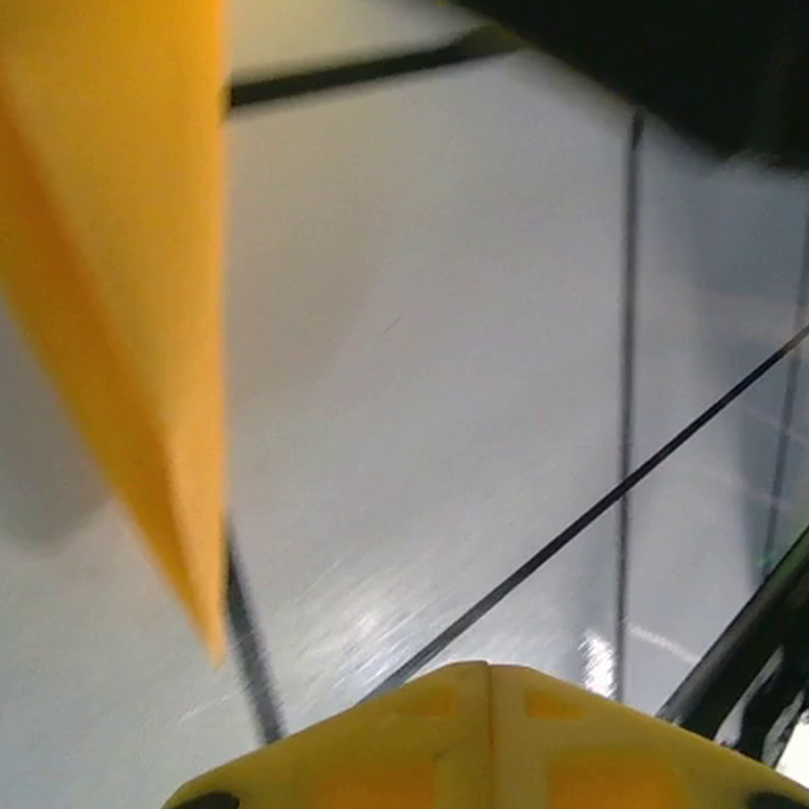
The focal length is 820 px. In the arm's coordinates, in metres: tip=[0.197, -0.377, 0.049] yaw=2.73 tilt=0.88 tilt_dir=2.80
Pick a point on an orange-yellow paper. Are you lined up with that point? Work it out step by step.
Orange-yellow paper: at (42, 42)
Spot straight below the gripper: (272, 579)
Error right in the image: about -0.020 m
Error up in the image: about 0.070 m
Image right, in the arm's axes = (cos(yaw), sin(yaw)) = (cos(2.73), sin(2.73)) = (-0.916, 0.400)
Image up, in the arm's axes = (-sin(yaw), cos(yaw)) = (-0.400, -0.916)
Move = error right * image right + error up * image up = -0.020 * (-0.916, 0.400) + 0.070 * (-0.400, -0.916) = (-0.010, -0.072) m
New position = tip + move = (0.197, -0.377) + (-0.010, -0.072) = (0.187, -0.449) m
Length of the move = sqrt((-0.010)^2 + (-0.072)^2) = 0.073 m
Lined up (within 0.02 m)? 0.073 >= 0.02, so no
